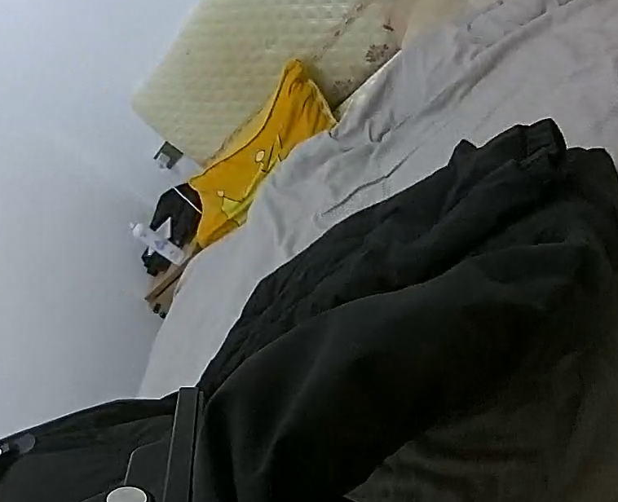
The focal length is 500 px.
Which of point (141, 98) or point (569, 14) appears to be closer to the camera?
point (569, 14)

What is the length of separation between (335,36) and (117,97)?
90.6 centimetres

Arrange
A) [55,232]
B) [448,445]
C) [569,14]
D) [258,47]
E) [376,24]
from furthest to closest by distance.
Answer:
[55,232], [258,47], [376,24], [569,14], [448,445]

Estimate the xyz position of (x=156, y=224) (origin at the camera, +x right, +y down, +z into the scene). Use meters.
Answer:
(-0.663, -0.119, 2.120)

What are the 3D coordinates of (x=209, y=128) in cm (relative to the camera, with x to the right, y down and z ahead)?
(-33.4, -42.8, 167.5)

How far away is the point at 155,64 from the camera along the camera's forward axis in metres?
1.630

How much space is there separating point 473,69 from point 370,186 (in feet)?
0.930

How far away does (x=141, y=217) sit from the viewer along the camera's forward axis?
2.116 meters

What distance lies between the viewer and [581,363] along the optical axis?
1.041 ft

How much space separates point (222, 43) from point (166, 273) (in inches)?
34.24

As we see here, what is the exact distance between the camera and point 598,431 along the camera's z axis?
0.282 m

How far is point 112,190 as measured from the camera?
2.075 meters

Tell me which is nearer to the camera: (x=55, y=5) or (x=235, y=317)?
(x=235, y=317)

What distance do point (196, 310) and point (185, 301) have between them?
0.131 m

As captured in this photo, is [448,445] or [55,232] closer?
[448,445]

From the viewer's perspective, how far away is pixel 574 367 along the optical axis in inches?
12.57

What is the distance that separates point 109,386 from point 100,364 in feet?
0.291

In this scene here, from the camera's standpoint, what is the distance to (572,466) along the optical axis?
0.920 feet

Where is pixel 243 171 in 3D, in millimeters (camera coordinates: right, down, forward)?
(-199, -247, 1529)

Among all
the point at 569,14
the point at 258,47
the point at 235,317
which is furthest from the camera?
the point at 258,47

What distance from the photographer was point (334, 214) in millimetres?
919

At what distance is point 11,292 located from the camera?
1.551 metres

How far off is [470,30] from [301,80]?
0.678m
